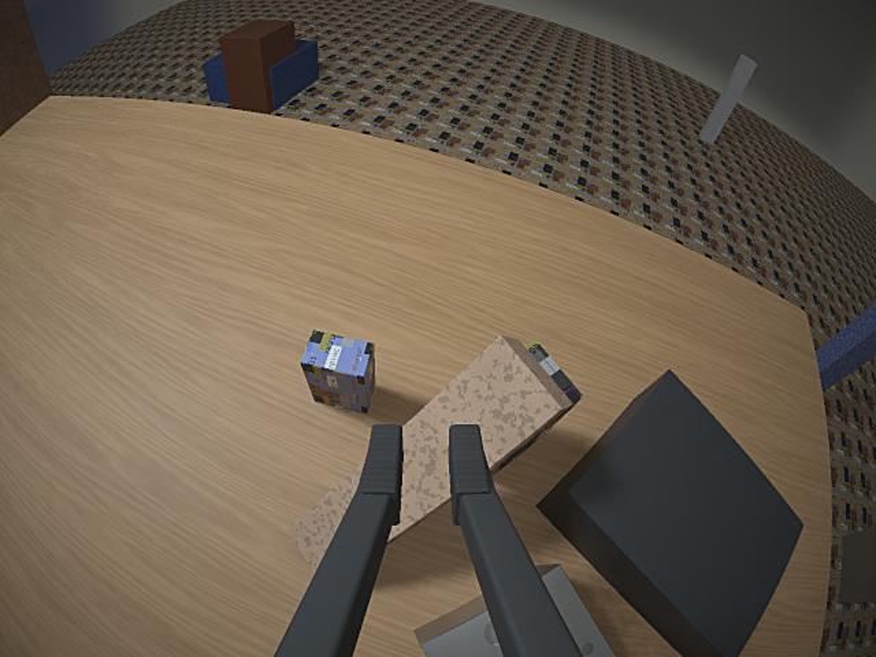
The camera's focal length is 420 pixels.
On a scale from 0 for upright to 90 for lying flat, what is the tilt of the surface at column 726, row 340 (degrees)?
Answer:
90
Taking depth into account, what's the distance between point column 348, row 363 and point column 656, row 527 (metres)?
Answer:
0.224
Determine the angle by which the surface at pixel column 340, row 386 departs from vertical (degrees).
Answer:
0
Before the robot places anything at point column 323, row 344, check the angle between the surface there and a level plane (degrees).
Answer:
0
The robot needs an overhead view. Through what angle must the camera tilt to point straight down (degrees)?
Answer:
33
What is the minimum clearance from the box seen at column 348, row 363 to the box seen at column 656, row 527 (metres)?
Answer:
0.141
